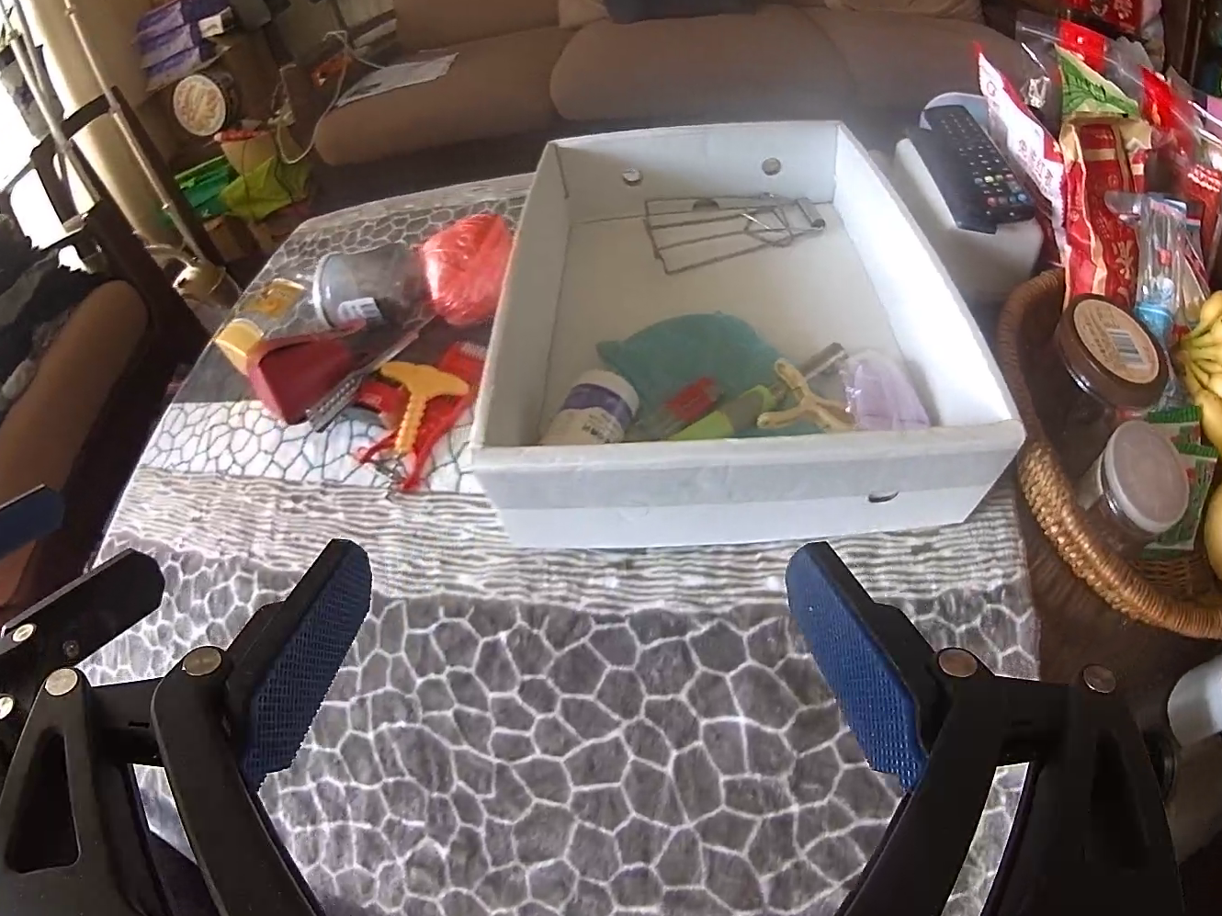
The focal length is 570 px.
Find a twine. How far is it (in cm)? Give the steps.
Position in the image: (461, 264)
Edge pixels: (461, 219), (481, 322)
Apparent span = sqrt((481 - 461)^2 + (322 - 219)^2) = 105 px
Actual span ≈ 9.5 cm
Distance = focal length * actual span / apparent span = 570 * 9.5 / 105 = 51.6 cm
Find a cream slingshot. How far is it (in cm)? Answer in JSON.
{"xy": [802, 399], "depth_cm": 37.0}
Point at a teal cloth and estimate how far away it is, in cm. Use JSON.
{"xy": [683, 339], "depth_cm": 42.8}
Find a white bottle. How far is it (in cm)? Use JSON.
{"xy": [591, 406], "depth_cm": 37.2}
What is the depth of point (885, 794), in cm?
21.6
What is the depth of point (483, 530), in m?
0.387
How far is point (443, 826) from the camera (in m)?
0.250
